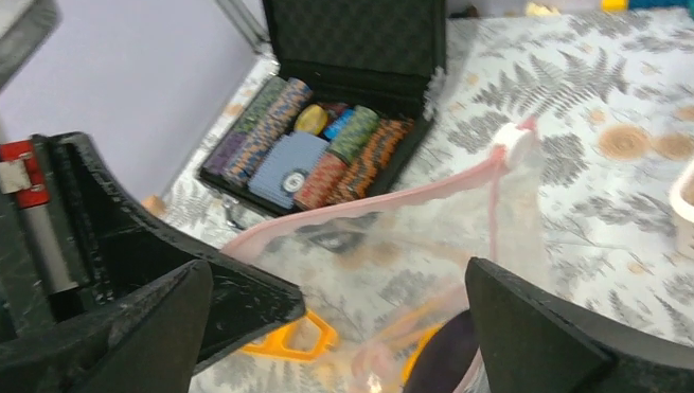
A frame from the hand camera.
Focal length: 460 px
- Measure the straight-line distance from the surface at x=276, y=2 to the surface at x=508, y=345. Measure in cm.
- roughly 64.3 cm
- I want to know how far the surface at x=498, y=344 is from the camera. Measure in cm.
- roughly 12.0 cm
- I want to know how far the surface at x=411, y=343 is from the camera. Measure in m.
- roughly 0.413 m
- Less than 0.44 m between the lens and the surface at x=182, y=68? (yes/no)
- no
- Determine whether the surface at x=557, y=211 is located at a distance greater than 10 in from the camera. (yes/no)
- yes
